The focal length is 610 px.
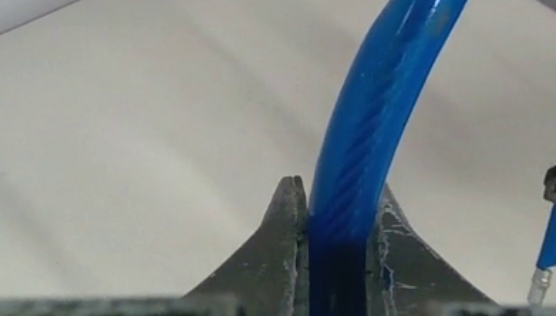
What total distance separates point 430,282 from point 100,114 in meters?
0.60

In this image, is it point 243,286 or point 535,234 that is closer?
point 243,286

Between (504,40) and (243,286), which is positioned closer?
(243,286)

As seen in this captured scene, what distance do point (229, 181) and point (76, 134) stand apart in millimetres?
162

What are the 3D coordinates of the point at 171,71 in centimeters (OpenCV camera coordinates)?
(-11.5, -9.6, 68.7)

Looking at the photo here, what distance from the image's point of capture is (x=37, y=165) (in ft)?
2.00

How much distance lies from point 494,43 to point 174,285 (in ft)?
1.56

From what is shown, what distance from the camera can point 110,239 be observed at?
22.16 inches

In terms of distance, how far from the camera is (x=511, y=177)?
1.997ft

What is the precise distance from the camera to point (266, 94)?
0.67m

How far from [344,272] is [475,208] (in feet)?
1.70

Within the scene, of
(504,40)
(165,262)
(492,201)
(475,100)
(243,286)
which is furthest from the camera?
(504,40)

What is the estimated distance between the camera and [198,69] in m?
0.69

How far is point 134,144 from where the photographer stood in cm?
62.5

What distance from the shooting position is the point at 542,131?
0.65 meters

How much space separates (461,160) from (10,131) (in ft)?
1.48

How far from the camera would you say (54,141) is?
0.63 meters

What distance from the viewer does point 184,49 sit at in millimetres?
708

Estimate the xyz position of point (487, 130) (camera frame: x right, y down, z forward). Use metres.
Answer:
(0.229, -0.030, 0.647)

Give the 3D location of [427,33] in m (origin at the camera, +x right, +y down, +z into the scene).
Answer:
(0.021, -0.018, 0.084)

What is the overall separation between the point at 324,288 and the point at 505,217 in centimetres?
52.6

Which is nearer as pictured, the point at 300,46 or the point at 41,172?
the point at 41,172

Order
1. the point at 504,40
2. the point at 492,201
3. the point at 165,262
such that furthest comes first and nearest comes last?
1. the point at 504,40
2. the point at 492,201
3. the point at 165,262
